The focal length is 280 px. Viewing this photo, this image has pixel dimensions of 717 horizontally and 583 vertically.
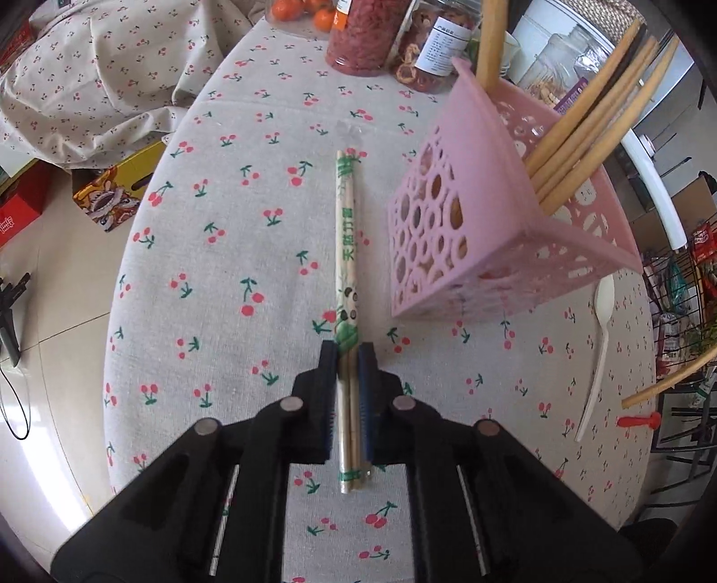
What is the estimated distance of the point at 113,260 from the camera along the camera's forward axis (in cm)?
39.0

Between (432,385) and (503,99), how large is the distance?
136 millimetres

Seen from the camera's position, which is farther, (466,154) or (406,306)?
(406,306)

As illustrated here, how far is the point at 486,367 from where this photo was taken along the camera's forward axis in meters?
0.14

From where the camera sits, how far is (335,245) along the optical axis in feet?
0.47

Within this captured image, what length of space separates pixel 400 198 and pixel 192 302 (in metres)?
0.12

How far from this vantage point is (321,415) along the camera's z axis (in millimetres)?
77

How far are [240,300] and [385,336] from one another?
7.2 centimetres

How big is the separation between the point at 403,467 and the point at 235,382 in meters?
0.09

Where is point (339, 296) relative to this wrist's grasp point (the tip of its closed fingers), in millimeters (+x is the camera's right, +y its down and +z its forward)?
(-3, -27, 3)

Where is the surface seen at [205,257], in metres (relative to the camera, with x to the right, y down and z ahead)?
(-0.071, -0.012, 0.127)

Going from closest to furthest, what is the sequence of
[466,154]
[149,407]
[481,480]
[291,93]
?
1. [481,480]
2. [466,154]
3. [149,407]
4. [291,93]

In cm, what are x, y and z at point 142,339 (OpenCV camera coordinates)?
(-10.1, 2.9, 10.7)

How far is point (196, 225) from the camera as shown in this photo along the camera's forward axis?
0.427 ft

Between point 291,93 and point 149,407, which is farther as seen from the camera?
point 291,93

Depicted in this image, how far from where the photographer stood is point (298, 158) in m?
0.15

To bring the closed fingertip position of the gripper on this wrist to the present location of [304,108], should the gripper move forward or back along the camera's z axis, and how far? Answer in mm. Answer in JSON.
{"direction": "forward", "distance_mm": 38}

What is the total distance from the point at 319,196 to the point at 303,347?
0.08 meters

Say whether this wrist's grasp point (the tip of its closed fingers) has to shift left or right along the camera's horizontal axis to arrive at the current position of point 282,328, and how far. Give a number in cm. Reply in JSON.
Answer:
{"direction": "left", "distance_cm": 3.0}

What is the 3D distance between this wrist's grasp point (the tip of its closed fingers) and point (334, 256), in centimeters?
4.9

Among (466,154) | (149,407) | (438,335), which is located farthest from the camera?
(438,335)

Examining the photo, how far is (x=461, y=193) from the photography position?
78 mm

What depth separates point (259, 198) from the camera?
0.14 meters

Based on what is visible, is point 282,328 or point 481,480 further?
point 282,328

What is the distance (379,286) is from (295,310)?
0.04 meters

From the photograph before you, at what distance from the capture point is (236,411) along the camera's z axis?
0.355 ft

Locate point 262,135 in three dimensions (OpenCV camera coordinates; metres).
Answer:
(-0.054, -0.094, 0.154)
